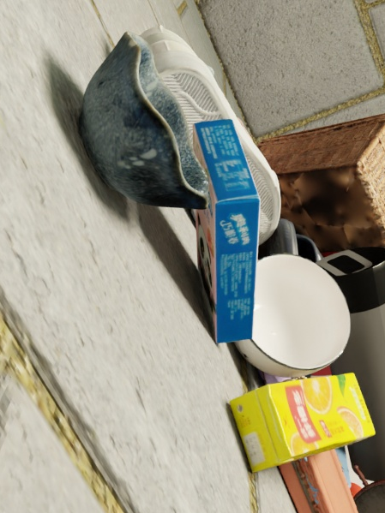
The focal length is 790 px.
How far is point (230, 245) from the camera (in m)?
0.577
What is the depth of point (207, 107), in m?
0.680
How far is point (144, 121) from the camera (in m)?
0.451
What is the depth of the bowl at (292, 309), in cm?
72.1
